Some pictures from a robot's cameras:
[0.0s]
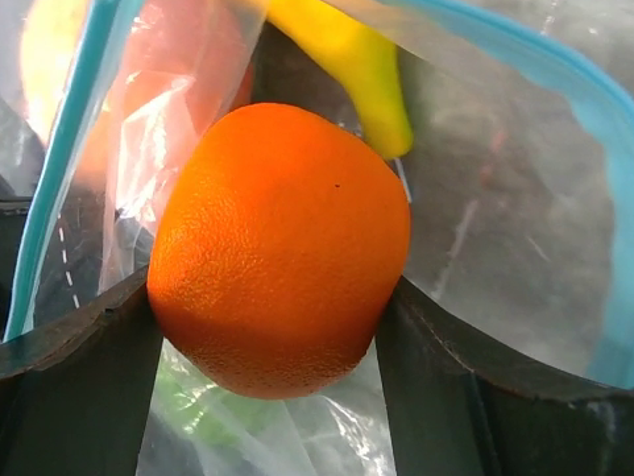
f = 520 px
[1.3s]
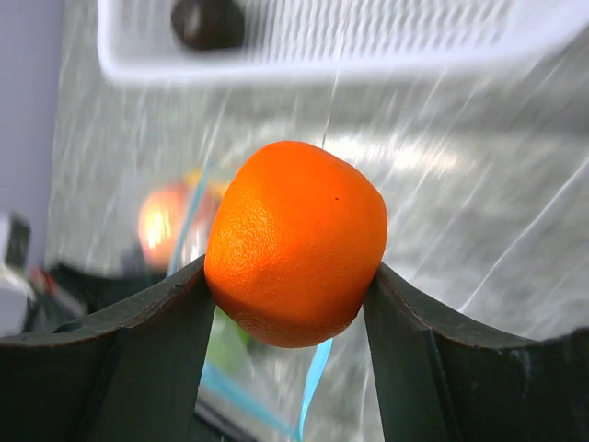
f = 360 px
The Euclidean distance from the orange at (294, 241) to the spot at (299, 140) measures 22.4 cm.
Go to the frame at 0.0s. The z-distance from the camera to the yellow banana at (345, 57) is 15.0 cm.
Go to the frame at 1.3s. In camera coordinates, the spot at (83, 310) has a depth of 27.5 cm.
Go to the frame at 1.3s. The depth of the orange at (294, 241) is 11.2 cm.
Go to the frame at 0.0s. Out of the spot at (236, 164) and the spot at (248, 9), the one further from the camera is the spot at (248, 9).
